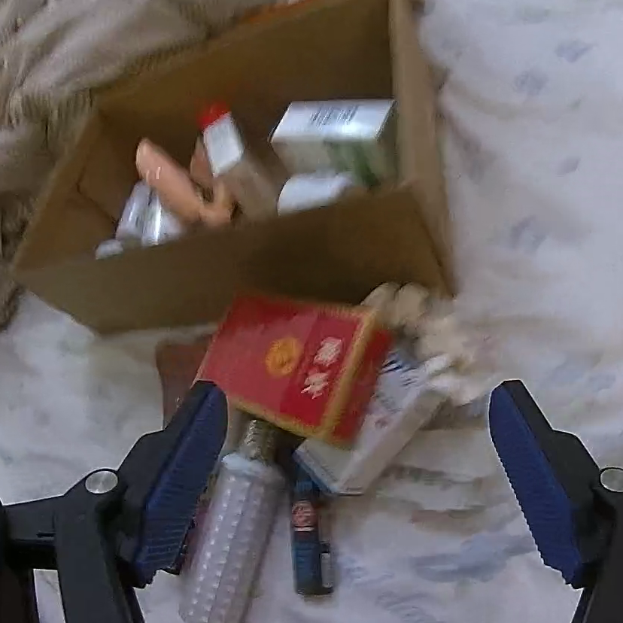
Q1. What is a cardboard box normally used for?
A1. Storing or carrying things.

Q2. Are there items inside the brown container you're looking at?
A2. Yes, several items.

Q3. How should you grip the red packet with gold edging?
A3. Gently by its sides, without crushing it.

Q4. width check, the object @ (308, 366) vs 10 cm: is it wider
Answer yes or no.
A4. no

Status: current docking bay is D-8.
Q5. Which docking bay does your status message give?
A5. D-8

